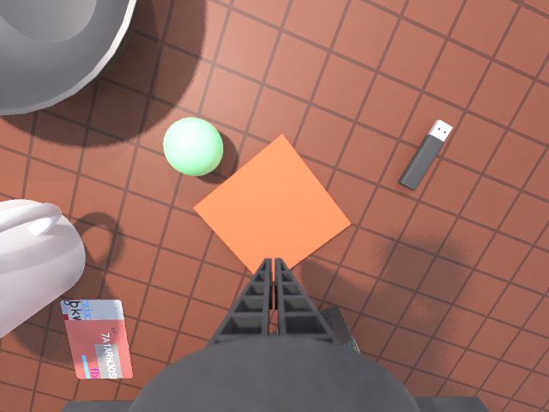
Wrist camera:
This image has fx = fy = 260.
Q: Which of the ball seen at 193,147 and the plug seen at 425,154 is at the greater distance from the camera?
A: the plug
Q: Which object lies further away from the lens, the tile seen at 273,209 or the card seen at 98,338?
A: the card
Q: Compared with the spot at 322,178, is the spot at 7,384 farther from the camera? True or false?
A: true
